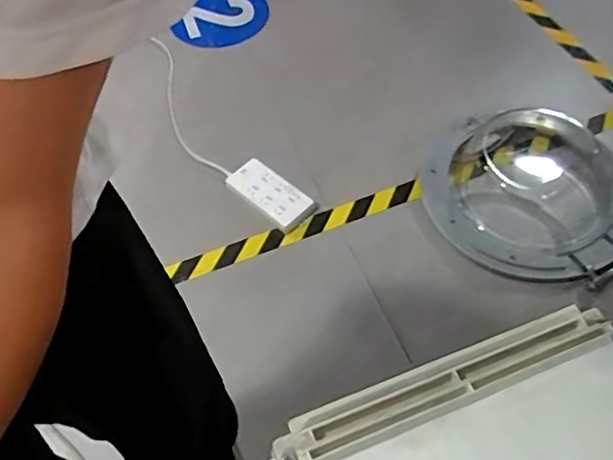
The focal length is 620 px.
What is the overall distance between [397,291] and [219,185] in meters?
0.455

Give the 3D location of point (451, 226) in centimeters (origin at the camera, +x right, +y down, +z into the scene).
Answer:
(29.0, -0.9, 125.9)

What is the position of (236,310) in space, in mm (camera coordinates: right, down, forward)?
(-138, 156, 1216)

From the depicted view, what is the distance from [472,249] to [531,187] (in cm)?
15.9

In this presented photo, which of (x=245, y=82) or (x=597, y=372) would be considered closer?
(x=597, y=372)

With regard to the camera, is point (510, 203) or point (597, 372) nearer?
point (597, 372)

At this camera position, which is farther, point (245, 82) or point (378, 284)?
point (245, 82)

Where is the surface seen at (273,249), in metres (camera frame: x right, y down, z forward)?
(-0.069, 0.040, 1.266)

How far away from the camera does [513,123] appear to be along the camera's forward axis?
52.41 inches

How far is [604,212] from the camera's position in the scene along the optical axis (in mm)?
1178

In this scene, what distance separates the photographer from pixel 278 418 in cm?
111.1

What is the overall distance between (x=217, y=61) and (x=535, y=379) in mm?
1568

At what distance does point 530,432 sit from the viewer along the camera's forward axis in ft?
0.911

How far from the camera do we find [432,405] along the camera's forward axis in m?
0.283

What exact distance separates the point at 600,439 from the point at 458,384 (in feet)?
0.206

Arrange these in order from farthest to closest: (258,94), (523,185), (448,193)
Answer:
(258,94) > (448,193) > (523,185)

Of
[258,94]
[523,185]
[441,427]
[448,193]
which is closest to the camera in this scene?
[441,427]

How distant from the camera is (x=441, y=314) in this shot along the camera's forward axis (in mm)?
1129

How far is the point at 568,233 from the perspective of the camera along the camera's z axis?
1.230m

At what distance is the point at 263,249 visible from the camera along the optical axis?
1280 millimetres

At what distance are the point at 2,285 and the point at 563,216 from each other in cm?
119.1

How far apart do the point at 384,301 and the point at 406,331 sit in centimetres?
7.2

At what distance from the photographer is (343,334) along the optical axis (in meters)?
1.166
